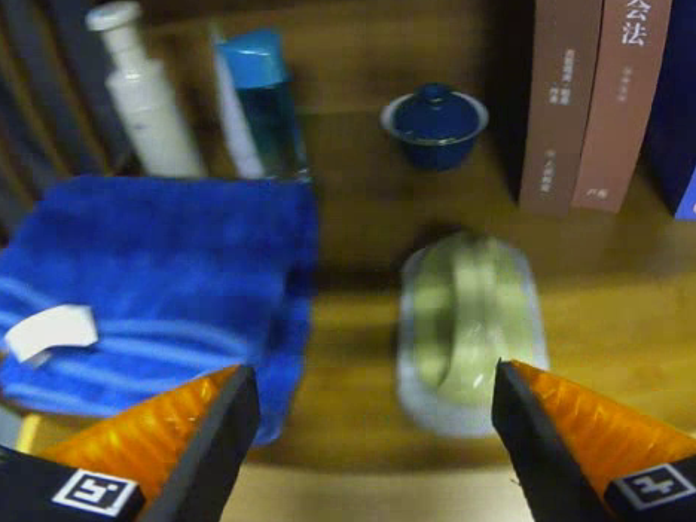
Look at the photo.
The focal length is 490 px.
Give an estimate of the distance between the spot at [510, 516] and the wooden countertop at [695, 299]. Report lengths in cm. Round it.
18 cm.
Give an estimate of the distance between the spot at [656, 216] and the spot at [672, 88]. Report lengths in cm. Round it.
10 cm.
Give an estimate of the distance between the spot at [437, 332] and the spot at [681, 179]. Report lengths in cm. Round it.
21 cm.
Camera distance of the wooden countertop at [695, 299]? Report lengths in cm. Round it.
24 cm.
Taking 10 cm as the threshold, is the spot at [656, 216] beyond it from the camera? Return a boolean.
True
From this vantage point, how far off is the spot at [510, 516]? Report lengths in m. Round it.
0.19 m.
